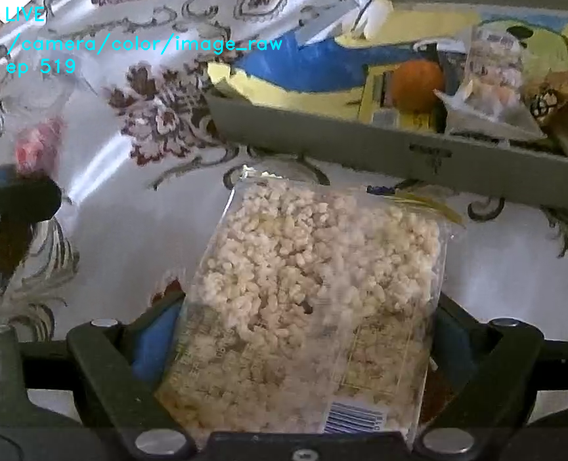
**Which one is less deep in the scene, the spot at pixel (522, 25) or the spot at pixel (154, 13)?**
the spot at pixel (522, 25)

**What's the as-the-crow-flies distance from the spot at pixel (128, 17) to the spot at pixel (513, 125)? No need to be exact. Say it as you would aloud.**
seventeen inches

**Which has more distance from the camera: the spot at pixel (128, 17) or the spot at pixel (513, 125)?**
the spot at pixel (128, 17)

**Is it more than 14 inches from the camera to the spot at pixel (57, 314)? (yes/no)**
no

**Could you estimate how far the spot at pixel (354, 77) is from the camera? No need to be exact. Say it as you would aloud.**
fifteen inches

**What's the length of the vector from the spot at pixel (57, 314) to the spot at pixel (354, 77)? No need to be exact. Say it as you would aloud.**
eleven inches

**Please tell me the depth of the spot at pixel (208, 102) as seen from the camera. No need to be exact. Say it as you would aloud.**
thirteen inches

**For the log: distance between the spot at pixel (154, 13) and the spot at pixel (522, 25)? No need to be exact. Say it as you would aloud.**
fifteen inches

